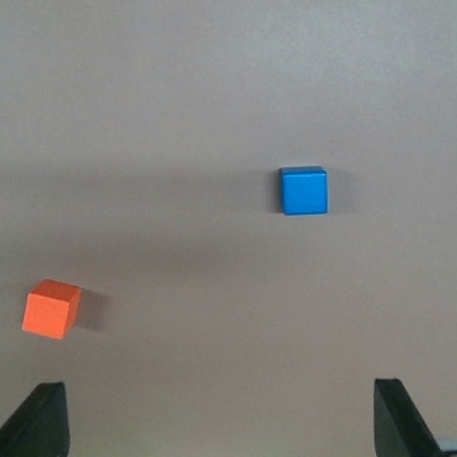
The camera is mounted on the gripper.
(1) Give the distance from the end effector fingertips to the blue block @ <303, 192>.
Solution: Roughly 43.7 centimetres.
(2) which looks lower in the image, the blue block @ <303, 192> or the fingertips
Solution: The fingertips.
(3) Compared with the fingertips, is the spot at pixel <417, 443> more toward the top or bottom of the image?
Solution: Bottom.
